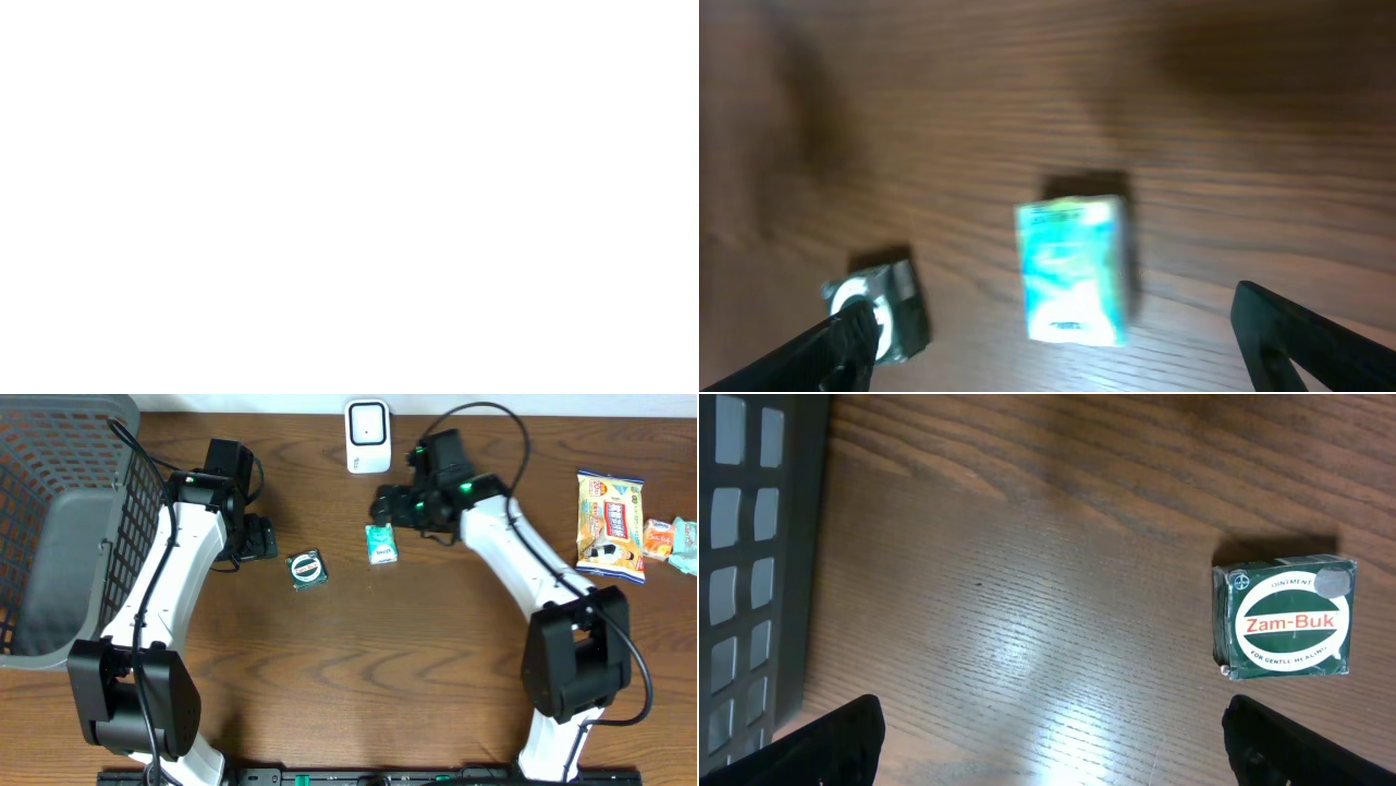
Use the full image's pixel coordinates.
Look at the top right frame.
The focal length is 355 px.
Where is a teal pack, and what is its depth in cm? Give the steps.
Pixel: (1072, 270)
Edges: (1069, 196), (1074, 342)
Apparent size = √((1074 − 1069)² + (342 − 196)²) = 146 px
True size ≈ 7.2 cm
Depth = focal length × true size / apparent size = 355 × 7.2 / 146 = 17.5 cm
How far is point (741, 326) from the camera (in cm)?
32.5
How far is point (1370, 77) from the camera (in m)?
0.152
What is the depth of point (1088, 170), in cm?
19.9
